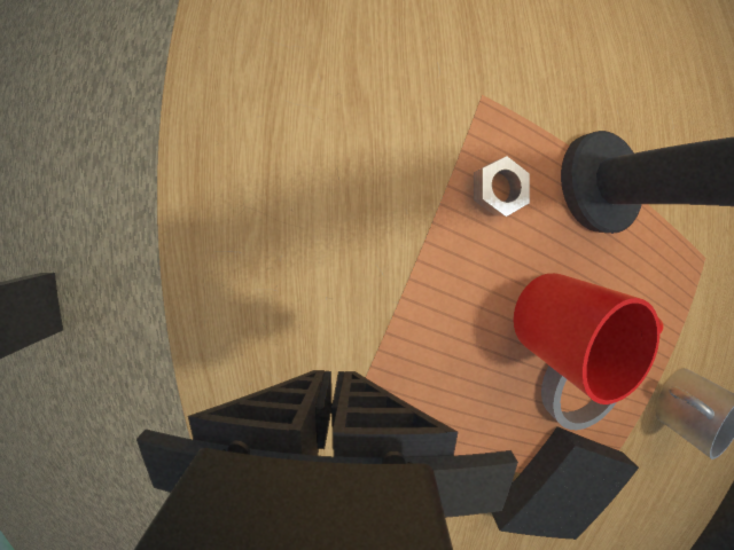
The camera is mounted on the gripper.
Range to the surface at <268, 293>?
259 mm.
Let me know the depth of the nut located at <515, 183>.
240 mm.
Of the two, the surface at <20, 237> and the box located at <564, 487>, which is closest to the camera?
The box located at <564, 487>.
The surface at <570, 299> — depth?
202 mm.
